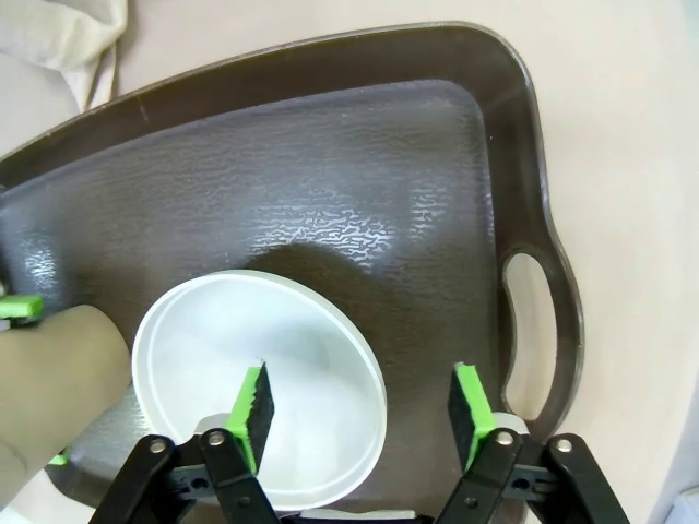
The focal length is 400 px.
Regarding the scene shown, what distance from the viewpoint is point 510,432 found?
9.7 cm

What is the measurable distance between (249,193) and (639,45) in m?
0.220

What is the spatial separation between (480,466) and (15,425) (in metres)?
0.202

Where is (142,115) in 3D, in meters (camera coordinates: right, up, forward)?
(-0.110, 0.088, 0.190)

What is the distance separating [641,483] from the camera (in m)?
0.178

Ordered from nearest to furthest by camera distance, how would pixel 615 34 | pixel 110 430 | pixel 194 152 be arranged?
1. pixel 615 34
2. pixel 194 152
3. pixel 110 430

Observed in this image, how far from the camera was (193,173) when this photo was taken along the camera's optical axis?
0.671ft

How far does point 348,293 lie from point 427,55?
0.119 metres

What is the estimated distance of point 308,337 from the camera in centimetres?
18.2

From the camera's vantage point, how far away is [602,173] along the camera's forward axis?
0.155 m

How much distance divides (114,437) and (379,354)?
0.230 metres

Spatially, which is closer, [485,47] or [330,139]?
[485,47]

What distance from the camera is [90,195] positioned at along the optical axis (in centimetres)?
22.7

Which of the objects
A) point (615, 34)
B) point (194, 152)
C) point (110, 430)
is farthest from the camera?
point (110, 430)

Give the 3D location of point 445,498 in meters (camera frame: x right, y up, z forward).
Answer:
(0.064, -0.139, 0.214)

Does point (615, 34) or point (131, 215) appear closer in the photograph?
point (615, 34)

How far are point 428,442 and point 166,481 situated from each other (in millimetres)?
157

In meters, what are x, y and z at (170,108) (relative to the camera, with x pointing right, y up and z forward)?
(-0.091, 0.088, 0.187)

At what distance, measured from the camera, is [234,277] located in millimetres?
164

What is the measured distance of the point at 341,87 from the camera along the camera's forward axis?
0.176m

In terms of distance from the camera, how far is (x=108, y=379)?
8.55 inches

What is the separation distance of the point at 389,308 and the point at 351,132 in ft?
0.286

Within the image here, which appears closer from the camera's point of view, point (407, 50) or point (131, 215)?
point (407, 50)
